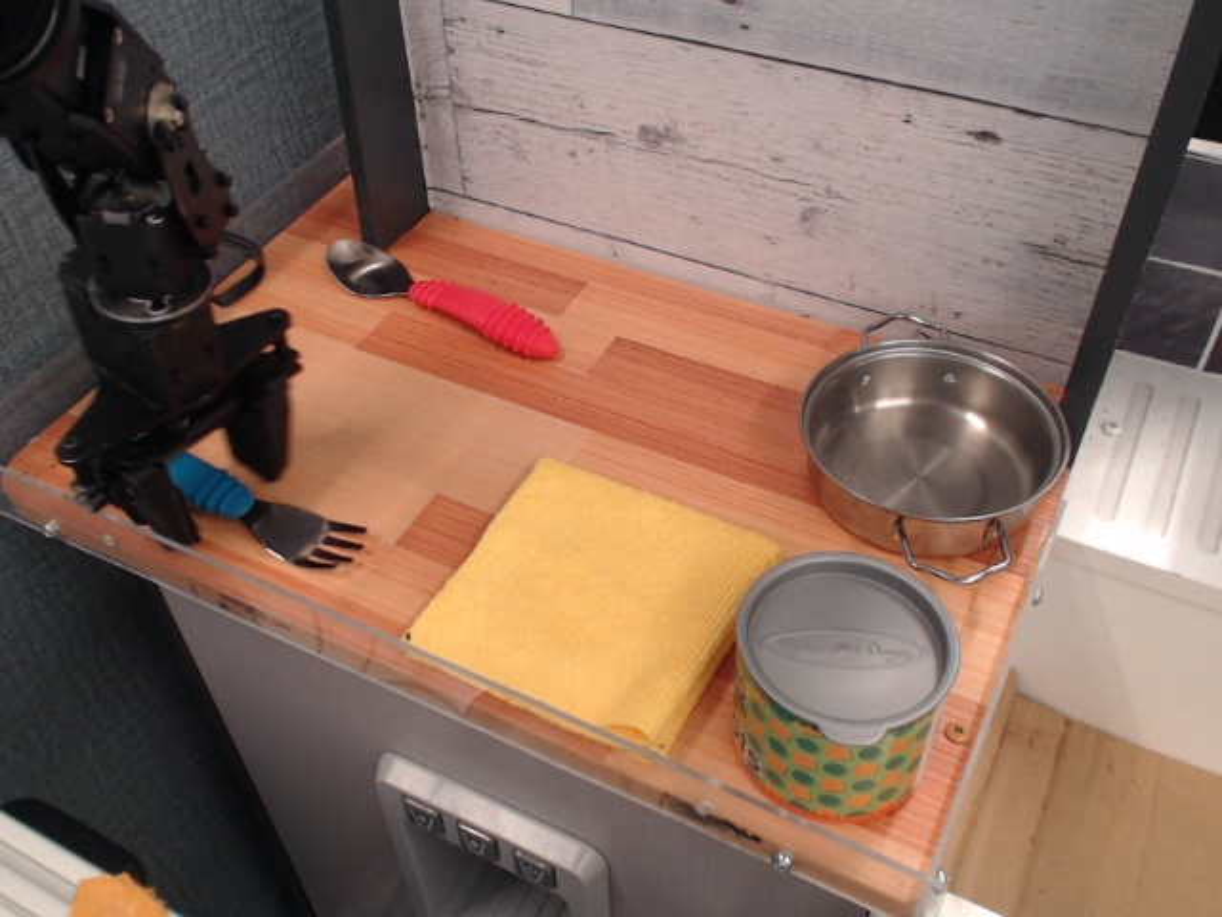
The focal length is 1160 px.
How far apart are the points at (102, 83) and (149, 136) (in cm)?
2.8
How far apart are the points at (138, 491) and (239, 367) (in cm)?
6.4
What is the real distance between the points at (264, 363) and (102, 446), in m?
0.075
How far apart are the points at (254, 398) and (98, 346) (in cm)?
5.9
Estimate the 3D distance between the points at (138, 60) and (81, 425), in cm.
13.8
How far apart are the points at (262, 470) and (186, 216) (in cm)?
14.2
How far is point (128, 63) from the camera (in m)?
0.333
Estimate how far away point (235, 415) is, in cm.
47.6
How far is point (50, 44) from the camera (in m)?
0.280
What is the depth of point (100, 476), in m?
0.420
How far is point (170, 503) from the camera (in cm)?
43.9
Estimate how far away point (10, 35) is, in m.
0.272
